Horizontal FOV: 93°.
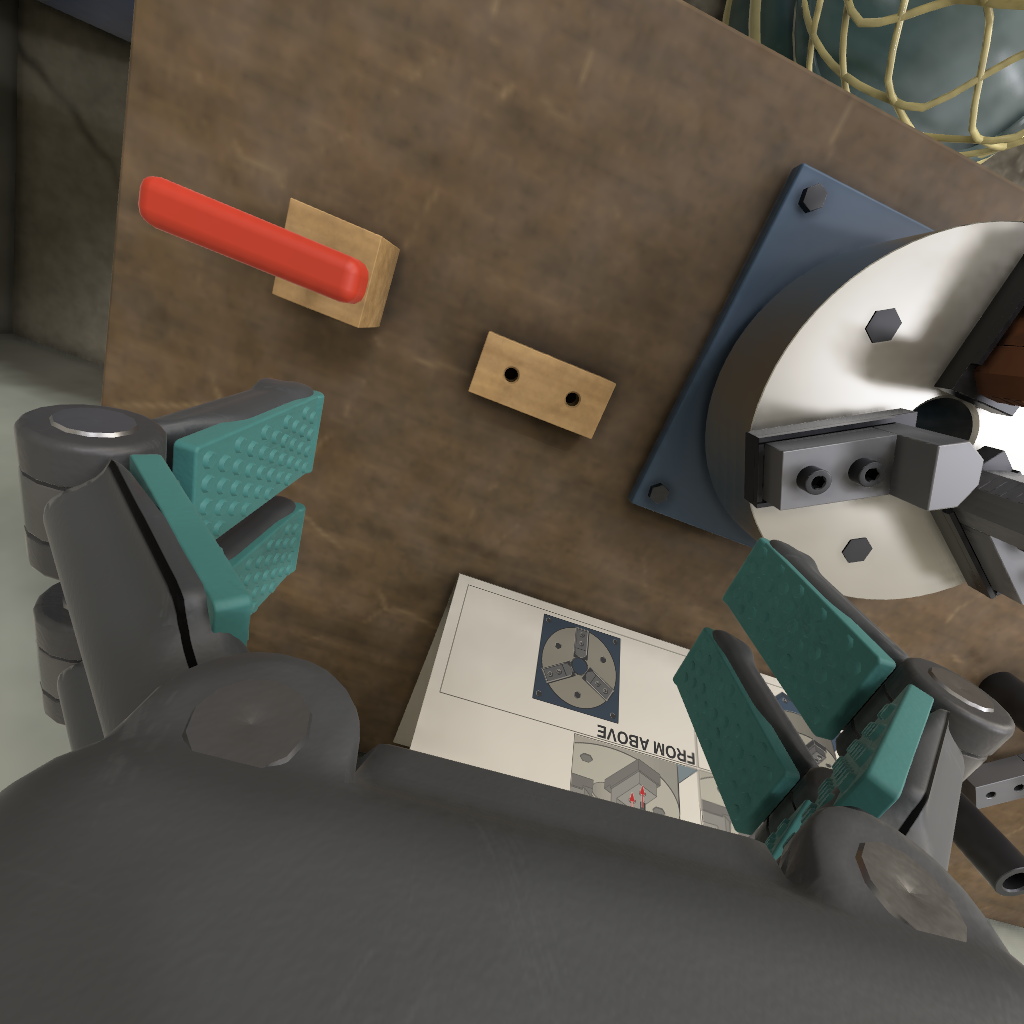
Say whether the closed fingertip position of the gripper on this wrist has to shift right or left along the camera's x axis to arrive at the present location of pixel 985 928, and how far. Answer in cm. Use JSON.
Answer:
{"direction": "right", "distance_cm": 3.8}

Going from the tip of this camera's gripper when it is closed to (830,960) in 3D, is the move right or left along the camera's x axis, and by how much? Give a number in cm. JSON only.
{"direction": "right", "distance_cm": 1.9}

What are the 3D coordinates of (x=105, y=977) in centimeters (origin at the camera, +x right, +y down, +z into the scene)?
(-1.8, 2.1, 2.1)

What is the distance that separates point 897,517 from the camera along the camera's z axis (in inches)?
11.42

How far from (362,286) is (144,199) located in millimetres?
81

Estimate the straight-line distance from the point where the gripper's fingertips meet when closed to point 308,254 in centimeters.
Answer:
14.9

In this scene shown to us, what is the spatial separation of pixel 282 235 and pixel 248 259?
17mm

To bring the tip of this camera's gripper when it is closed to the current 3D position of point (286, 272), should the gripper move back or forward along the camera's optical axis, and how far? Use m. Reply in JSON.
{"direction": "forward", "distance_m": 0.062}

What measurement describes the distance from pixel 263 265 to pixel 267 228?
0.01 meters

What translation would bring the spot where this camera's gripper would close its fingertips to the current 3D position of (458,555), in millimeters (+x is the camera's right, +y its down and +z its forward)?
(-45, 24, 260)

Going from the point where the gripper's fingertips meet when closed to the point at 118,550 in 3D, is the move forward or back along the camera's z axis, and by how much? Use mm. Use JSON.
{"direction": "back", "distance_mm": 76}

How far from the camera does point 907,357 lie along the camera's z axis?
256mm

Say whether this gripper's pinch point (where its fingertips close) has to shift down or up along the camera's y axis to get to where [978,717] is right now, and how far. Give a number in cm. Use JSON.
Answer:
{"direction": "down", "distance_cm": 2.1}

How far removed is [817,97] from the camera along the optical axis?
28.4cm

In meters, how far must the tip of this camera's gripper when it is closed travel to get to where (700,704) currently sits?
0.06

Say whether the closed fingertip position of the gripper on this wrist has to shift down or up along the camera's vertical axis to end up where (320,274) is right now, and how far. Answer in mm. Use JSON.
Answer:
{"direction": "up", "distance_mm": 104}

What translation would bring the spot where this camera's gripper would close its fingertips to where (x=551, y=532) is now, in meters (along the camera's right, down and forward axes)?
(0.029, 0.005, 0.254)

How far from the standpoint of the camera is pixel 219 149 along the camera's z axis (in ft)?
0.95

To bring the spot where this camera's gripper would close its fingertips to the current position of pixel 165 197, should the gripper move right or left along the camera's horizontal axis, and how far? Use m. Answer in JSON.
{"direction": "left", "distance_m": 0.131}

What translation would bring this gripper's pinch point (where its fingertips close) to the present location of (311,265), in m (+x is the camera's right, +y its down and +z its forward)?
(-0.080, -0.107, 0.060)
